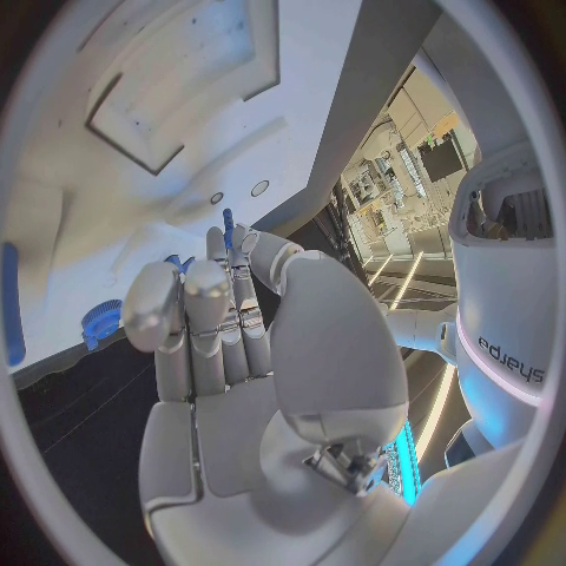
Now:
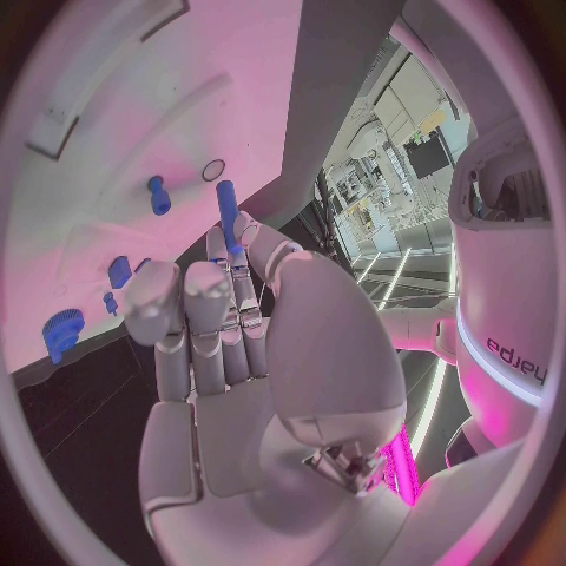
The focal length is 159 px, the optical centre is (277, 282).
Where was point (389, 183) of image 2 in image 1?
[402, 184]
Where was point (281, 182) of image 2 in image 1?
[306, 192]
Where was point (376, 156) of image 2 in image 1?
[390, 157]
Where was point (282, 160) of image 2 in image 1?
[309, 176]
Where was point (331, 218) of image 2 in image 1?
[345, 220]
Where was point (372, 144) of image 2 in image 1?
[385, 145]
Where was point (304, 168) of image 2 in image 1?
[326, 179]
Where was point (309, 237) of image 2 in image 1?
[324, 239]
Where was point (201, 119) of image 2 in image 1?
[260, 152]
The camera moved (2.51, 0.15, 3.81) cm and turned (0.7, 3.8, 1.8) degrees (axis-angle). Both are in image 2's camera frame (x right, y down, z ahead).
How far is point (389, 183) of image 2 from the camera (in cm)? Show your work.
Match in image 1: (402, 184)
Lens distortion: too large to triangulate
Depth by eye ≈ 213.9 cm
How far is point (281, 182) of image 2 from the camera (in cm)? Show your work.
Match in image 1: (306, 192)
Lens distortion: too large to triangulate
Depth by eye ≈ 25.8 cm
